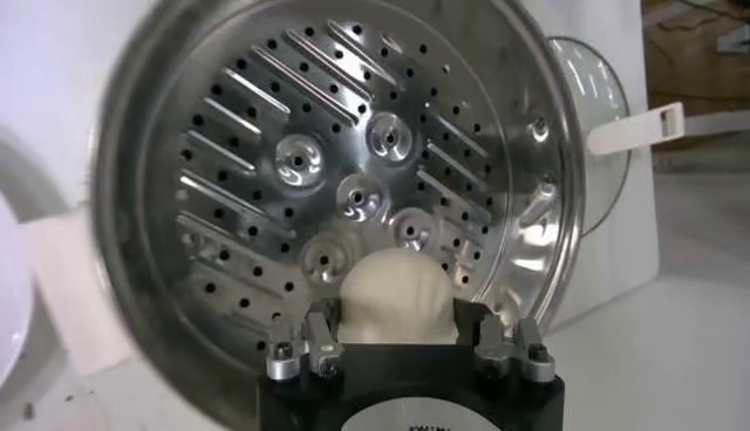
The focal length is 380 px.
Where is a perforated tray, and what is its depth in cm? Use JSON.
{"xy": [318, 177], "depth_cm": 27.1}
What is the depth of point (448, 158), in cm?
31.5
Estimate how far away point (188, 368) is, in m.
0.197
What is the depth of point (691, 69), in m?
1.749
